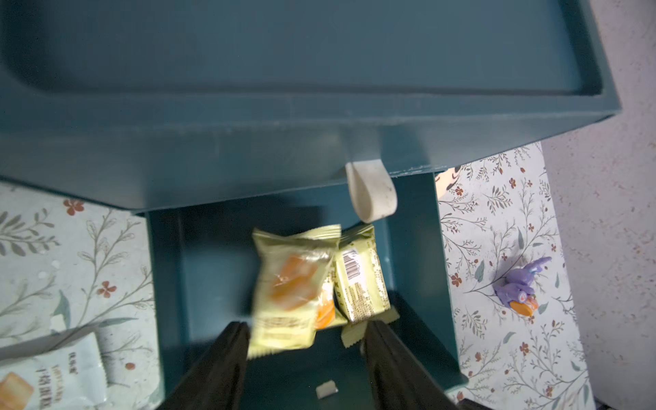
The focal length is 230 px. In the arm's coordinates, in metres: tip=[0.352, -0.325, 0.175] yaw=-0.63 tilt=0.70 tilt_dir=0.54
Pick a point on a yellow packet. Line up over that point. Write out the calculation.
Yellow packet: pixel (288, 284)
Going straight down, the gripper lands at: (282, 298)
Error right in the picture: about 0.004 m
Error up in the picture: about 0.008 m
Picture right, in the arm's axes = (cos(yaw), sin(yaw)) = (cos(-0.63), sin(-0.63)) = (0.808, -0.589)
Picture up, in the arm's axes = (-sin(yaw), cos(yaw)) = (0.589, 0.808)
Move = error right * picture right + error up * picture up = 0.004 * (0.808, -0.589) + 0.008 * (0.589, 0.808) = (0.008, 0.004) m
Goal = tip + move = (0.352, -0.325) + (0.008, 0.004) = (0.360, -0.321) m
Distance to move = sqrt(0.008^2 + 0.004^2) = 0.009 m
Already lined up (within 0.02 m)? 0.009 < 0.02, so yes
